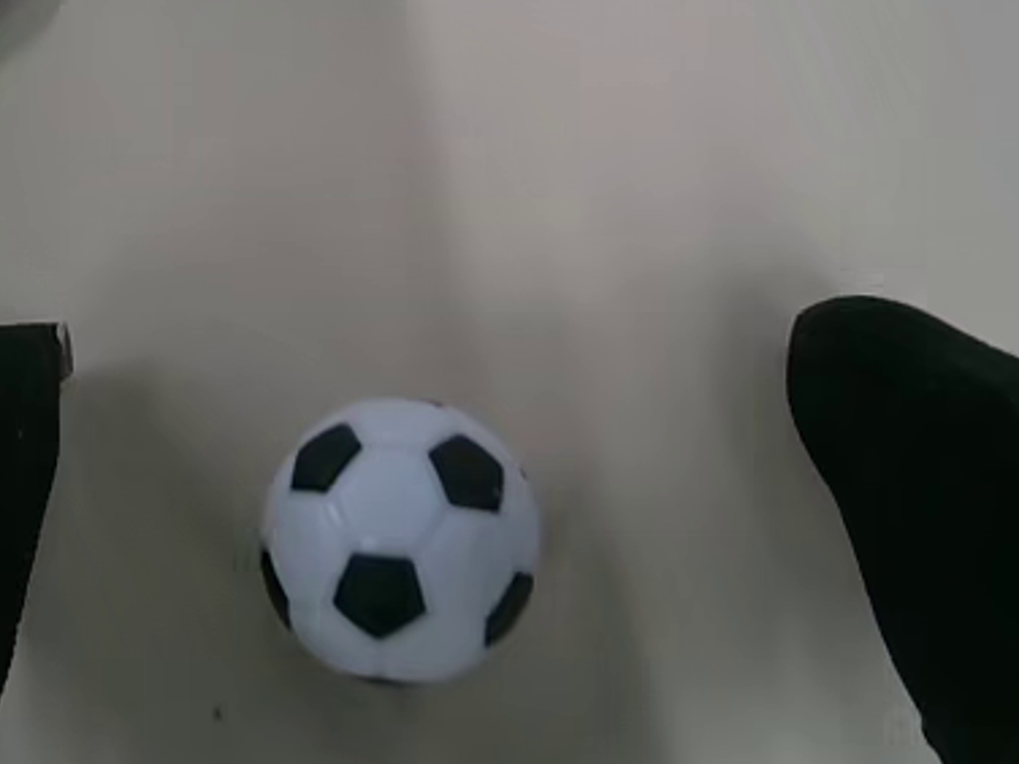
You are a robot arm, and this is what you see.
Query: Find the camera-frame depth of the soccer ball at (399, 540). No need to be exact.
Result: 8cm
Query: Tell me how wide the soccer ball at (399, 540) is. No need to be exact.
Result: 2cm
